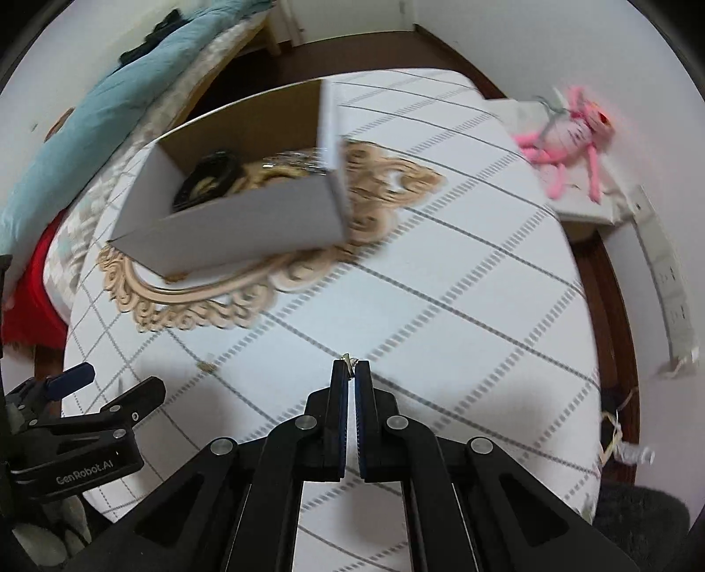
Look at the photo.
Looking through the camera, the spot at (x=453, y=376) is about 146 millimeters away.
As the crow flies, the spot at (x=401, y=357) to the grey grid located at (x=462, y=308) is 49 millimeters.
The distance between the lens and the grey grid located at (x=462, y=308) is 158 millimeters.
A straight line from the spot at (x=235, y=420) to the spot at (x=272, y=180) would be 193 millimeters long.
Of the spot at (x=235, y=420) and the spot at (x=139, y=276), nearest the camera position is the spot at (x=235, y=420).
